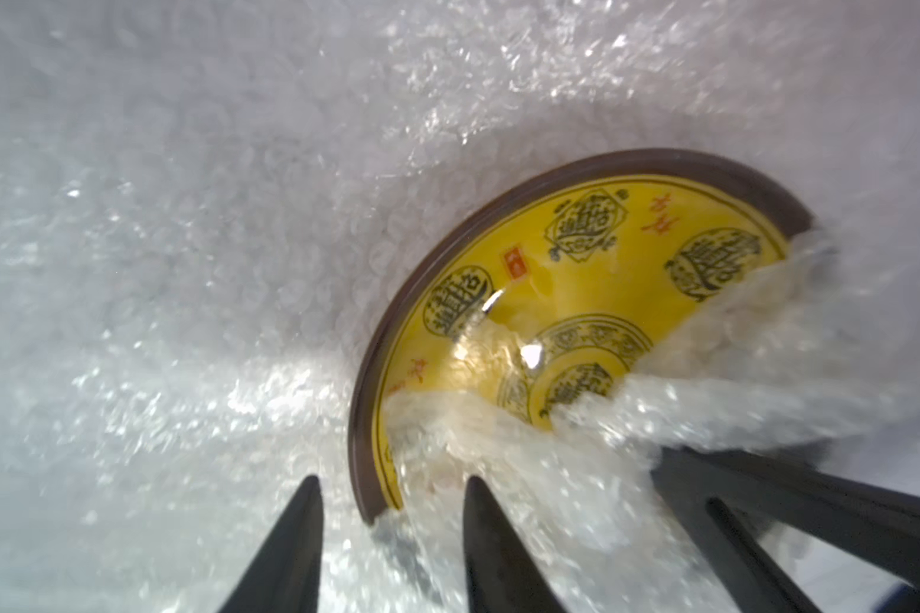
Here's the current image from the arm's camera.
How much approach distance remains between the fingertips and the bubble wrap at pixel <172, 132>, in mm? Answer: 47 mm
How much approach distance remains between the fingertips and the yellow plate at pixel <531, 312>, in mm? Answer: 40 mm
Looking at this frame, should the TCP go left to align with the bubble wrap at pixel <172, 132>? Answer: Yes
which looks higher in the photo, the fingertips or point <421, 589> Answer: The fingertips
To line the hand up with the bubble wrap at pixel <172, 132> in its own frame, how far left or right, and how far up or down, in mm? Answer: Left by 60 mm, up by 72 mm
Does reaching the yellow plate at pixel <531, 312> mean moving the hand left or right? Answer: Right
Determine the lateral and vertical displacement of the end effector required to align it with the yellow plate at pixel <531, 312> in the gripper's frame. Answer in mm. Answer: Right by 39 mm, up by 24 mm
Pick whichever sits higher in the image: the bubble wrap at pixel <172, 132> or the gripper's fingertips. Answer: The bubble wrap at pixel <172, 132>
